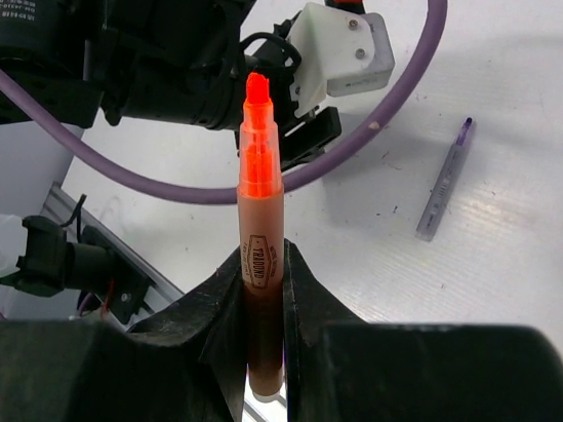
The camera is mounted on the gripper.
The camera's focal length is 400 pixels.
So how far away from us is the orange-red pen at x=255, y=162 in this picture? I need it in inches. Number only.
3.4
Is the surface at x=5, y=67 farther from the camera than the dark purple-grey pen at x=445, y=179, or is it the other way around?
dark purple-grey pen at x=445, y=179
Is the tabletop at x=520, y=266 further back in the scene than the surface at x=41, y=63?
Yes.
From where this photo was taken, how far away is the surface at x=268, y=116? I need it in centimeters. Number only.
8.5
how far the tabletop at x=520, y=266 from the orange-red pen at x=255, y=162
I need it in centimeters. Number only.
26.5
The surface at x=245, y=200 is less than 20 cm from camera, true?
Yes.
